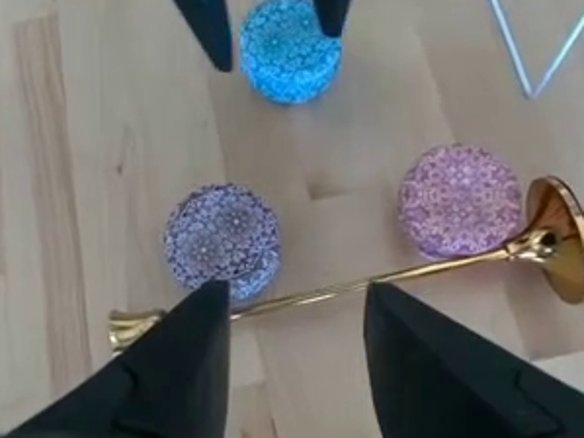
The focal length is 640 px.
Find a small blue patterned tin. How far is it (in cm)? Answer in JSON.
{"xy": [290, 55], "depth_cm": 37.1}
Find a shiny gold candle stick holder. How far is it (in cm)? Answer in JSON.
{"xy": [553, 243], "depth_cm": 31.6}
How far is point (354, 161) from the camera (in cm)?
38.8
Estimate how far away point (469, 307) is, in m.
0.352
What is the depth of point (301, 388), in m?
0.344
